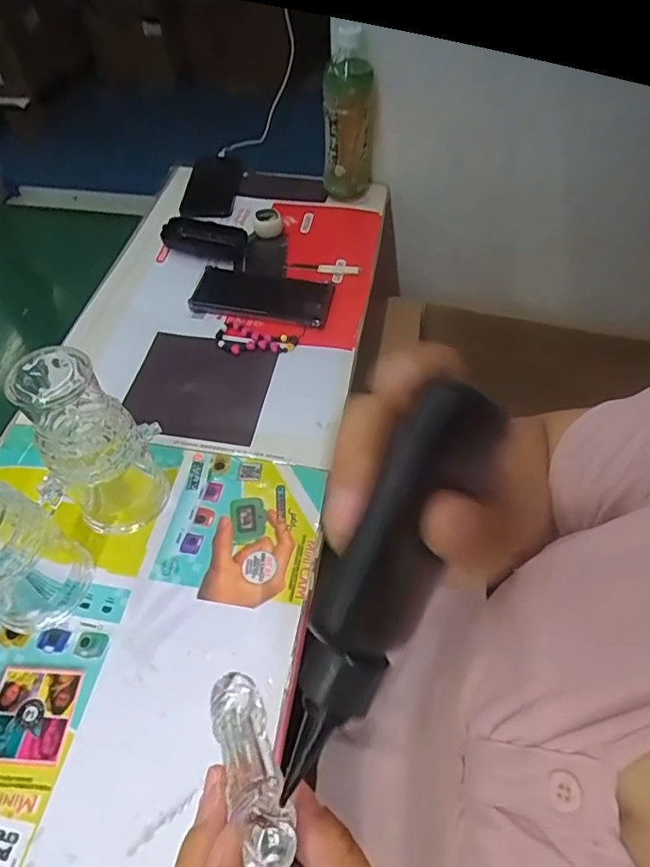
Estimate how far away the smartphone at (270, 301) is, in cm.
64.0
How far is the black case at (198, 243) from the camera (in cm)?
69.3
